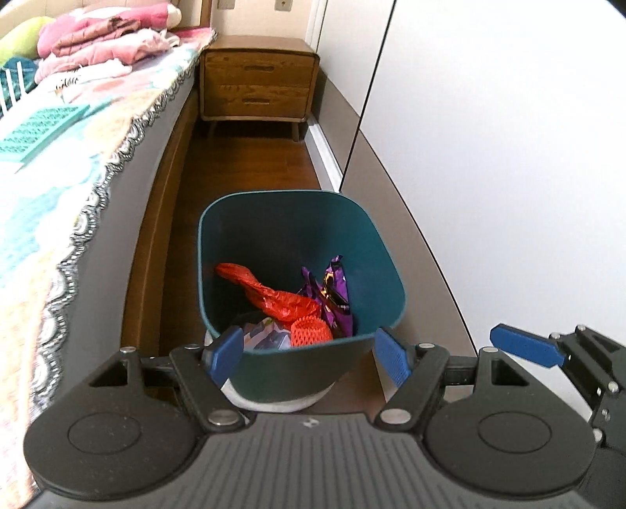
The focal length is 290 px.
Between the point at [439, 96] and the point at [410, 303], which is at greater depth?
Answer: the point at [410, 303]
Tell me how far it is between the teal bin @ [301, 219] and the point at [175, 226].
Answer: 25.9in
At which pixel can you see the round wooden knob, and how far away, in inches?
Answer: can't see any round wooden knob
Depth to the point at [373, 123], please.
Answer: 28.8in
